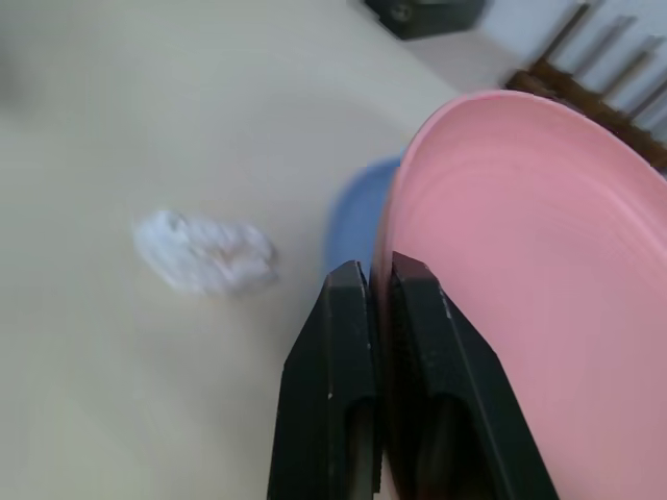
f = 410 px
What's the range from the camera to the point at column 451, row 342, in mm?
65 millimetres
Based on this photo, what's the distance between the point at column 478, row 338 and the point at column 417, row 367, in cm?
1.2 centimetres
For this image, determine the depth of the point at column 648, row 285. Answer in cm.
18.1 centimetres
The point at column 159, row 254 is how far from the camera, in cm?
17.7 centimetres
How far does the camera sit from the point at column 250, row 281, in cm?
19.6 centimetres
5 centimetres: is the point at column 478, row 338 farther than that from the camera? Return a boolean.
true
